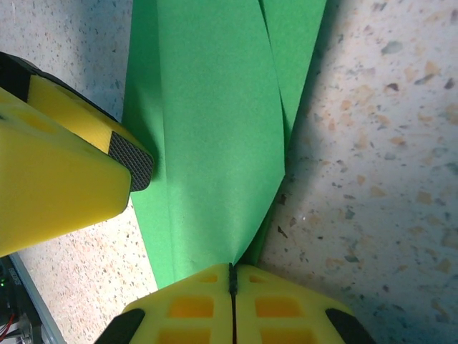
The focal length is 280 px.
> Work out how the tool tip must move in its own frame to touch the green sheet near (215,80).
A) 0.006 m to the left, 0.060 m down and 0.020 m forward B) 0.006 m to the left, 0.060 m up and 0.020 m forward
B) 0.006 m to the left, 0.060 m up and 0.020 m forward
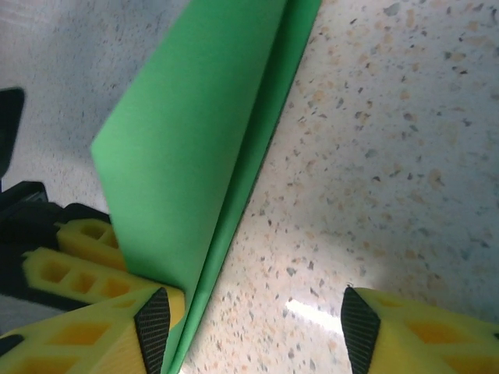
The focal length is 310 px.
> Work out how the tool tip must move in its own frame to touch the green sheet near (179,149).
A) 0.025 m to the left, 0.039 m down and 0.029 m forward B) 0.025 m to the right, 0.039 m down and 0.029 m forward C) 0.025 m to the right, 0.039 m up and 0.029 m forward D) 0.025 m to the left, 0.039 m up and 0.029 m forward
D) 0.025 m to the left, 0.039 m up and 0.029 m forward
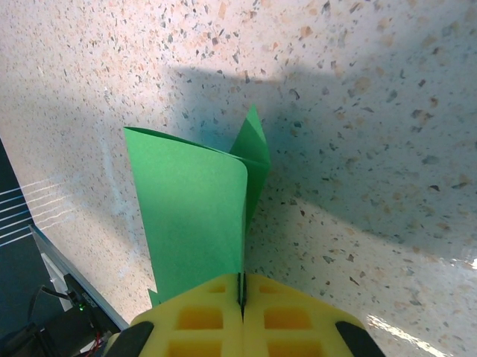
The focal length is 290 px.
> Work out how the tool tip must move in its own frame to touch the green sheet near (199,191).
0.018 m to the left, 0.016 m up and 0.037 m forward
